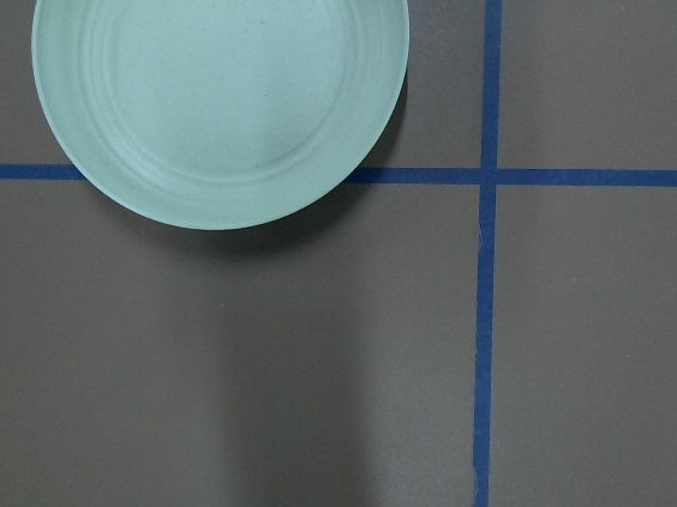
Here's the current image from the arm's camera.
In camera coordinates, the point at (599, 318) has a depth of 33.7cm.
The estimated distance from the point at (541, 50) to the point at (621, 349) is 19.1cm.
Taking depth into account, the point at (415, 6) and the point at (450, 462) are 28.8cm apart.
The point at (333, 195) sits 35.3cm from the camera.
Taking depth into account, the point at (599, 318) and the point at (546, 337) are 3.4cm apart.
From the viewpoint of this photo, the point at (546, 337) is 34.1cm away.
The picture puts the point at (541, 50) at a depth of 33.8cm.
